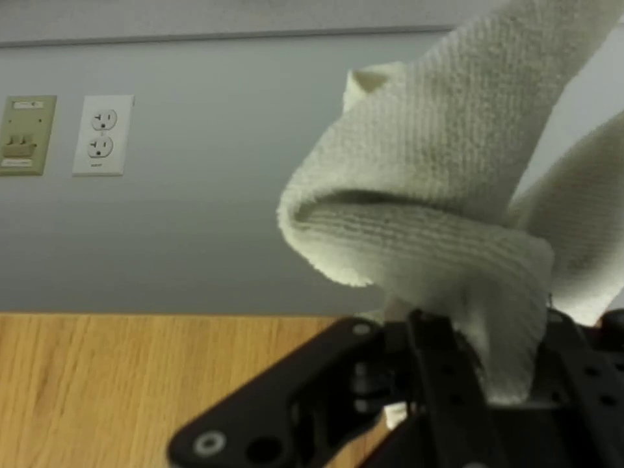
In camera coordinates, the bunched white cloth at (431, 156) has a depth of twelve centimetres.
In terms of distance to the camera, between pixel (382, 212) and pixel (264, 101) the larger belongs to pixel (264, 101).
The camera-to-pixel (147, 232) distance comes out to sixty-four centimetres.
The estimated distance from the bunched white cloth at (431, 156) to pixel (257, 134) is fifty-four centimetres.
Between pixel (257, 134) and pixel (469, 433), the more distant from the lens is pixel (257, 134).
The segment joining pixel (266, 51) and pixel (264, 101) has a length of eight centimetres.
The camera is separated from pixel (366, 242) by thirteen centimetres.
